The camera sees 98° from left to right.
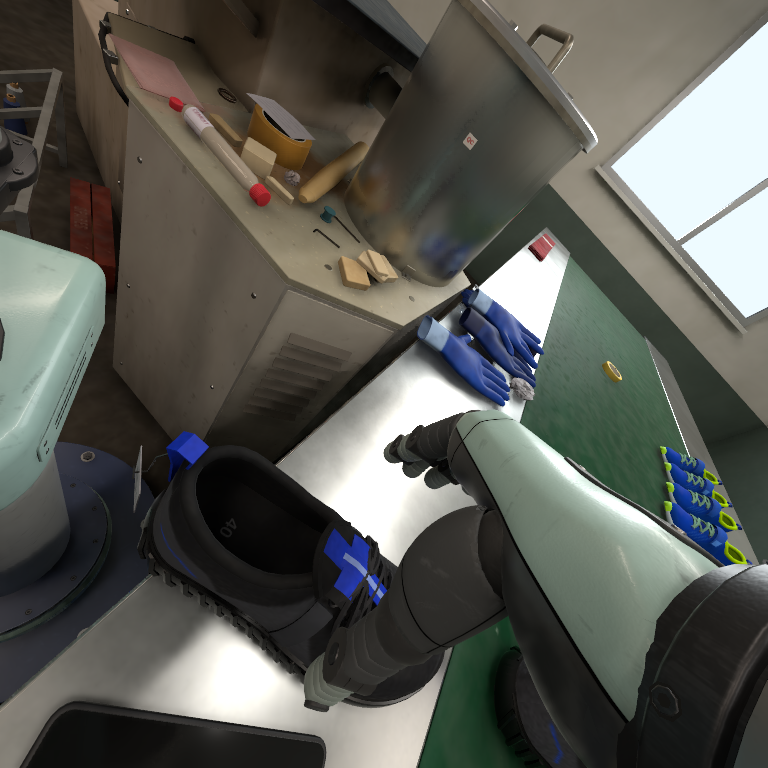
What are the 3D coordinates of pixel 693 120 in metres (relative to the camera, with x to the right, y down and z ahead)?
(1.949, -1.659, 2.081)

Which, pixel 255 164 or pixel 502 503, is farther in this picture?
pixel 255 164

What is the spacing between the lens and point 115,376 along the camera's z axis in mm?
959

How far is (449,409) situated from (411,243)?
1.047 feet

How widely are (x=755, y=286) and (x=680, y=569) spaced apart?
134.77 inches

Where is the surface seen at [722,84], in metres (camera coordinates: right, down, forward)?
(2.015, -1.783, 1.967)

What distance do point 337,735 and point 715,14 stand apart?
135.56 inches

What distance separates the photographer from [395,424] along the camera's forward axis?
42.4cm

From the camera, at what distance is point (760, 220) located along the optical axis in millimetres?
2135

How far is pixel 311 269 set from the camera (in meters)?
0.490

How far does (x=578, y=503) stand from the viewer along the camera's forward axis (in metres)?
0.076

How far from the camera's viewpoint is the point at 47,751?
0.159 m

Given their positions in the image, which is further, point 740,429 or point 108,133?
point 740,429

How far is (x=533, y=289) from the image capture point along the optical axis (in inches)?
46.45

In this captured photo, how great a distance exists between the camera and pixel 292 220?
0.528 metres

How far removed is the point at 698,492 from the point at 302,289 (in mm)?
1180

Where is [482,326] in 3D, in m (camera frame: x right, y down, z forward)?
(0.198, -0.116, 0.665)

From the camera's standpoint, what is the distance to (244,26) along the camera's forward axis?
0.567 metres

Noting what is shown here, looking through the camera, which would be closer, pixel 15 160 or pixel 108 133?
pixel 15 160

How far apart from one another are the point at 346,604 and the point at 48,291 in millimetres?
303

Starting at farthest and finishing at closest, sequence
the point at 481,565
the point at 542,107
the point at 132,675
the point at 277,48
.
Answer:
the point at 277,48, the point at 542,107, the point at 132,675, the point at 481,565

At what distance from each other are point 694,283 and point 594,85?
1.549m

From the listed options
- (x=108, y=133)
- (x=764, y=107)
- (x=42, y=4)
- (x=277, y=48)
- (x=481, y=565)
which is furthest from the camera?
(x=764, y=107)
